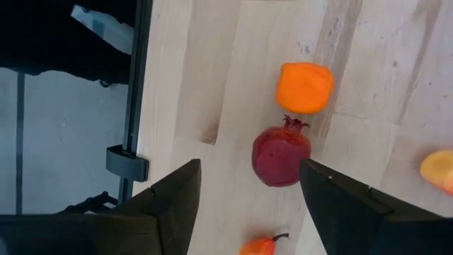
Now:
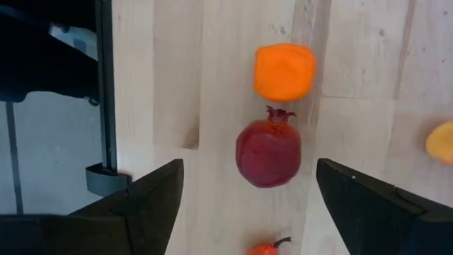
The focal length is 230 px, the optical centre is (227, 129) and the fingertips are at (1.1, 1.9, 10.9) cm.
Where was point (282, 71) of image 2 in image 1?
[303, 87]
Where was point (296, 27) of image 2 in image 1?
[320, 48]
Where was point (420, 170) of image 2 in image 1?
[412, 189]
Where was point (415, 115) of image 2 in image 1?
[414, 141]
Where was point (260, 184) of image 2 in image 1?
[271, 184]
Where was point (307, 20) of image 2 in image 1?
[330, 43]
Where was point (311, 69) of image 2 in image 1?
[328, 89]
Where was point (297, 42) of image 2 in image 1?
[319, 62]
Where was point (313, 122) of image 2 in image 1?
[323, 134]
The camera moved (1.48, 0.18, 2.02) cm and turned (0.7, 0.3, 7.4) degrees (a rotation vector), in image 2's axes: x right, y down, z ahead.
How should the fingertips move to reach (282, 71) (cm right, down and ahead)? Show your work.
Match in image 1: (303, 87)
Lens distortion: small
Corrected for the turn = (303, 87) rotated by (-0.7, -0.3, -7.4) degrees = (296, 81)
Disparity in x = 296 - 282 = 14 px
Pixels from centre = 296 - 227 = 69 px
Depth = (focal length * move right - pixels from centre * move ahead) / disparity = (230 * 1.48 - 69 * 2.02) / 14 = (340.4 - 139.38) / 14 = 201.02 / 14 = 14.4 cm
Right of the camera = (x - centre x) * depth / focal length = (282 - 227) * 14.4 / 230 = 3.4 cm
Down from the camera = (y - centre y) * depth / focal length = (71 - 129) * 14.4 / 230 = -3.6 cm
Offset = (right, down, depth) - fingertips = (3.4, -3.6, 14.4) - (1.1, 1.9, 10.9) = (2.3, -5.5, 3.5) cm
Between the fingers? no
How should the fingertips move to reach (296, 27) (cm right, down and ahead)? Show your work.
Match in image 1: (320, 48)
Lens distortion: small
Corrected for the turn = (320, 48) rotated by (-0.7, -0.3, -7.4) degrees = (307, 40)
Disparity in y = 40 - 27 = 13 px
Pixels from centre = 40 - 129 = -89 px
Depth = (focal length * move down - pixels from centre * move ahead) / disparity = (230 * 0.18 - (-89) * 2.02) / 13 = (41.4 - (-179.78)) / 13 = 221.18 / 13 = 17.0 cm
Right of the camera = (x - centre x) * depth / focal length = (296 - 227) * 17.0 / 230 = 5.1 cm
Down from the camera = (y - centre y) * depth / focal length = (27 - 129) * 17.0 / 230 = -7.5 cm
Offset = (right, down, depth) - fingertips = (5.1, -7.5, 17.0) - (1.1, 1.9, 10.9) = (4.0, -9.4, 6.1) cm
Between the fingers? no
